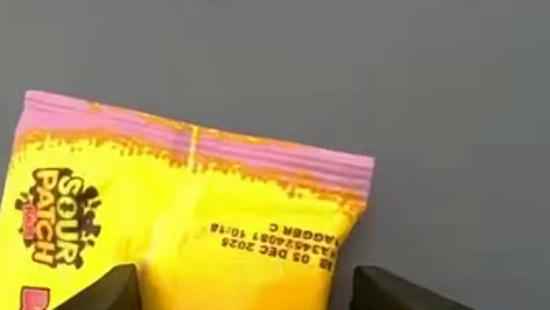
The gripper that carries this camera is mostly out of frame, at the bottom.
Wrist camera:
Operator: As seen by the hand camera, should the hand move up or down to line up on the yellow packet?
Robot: up
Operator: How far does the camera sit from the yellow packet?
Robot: 10.7 cm
